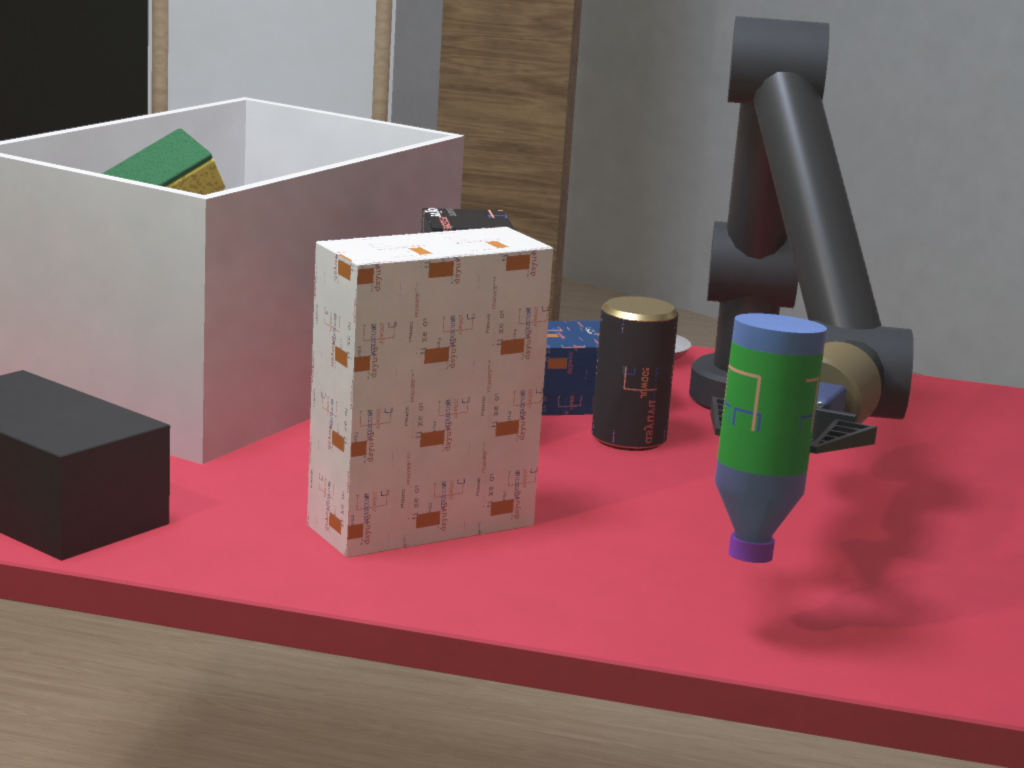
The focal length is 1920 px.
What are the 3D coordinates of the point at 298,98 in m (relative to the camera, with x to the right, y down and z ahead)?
(-0.371, -0.496, 3.331)

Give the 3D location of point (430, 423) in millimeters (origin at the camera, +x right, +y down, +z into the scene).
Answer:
(-59, 29, 1395)

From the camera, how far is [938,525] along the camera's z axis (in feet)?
5.012

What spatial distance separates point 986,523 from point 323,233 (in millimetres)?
600

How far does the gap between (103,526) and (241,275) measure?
0.868 feet

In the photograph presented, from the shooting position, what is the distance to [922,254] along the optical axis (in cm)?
413.4

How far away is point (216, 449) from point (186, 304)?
0.126 meters

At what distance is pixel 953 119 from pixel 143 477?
2951mm

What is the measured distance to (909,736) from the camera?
122.5cm

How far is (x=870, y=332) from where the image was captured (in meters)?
1.523

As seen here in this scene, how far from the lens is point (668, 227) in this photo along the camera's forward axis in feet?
14.961

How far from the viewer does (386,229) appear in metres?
1.719

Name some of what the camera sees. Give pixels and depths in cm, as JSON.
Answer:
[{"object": "bottle", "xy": [767, 426], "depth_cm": 124.4}]

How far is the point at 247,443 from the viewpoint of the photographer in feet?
5.259

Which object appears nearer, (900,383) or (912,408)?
(900,383)

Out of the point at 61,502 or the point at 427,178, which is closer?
the point at 61,502

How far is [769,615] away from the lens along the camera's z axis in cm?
134.3

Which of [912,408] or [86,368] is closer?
[86,368]
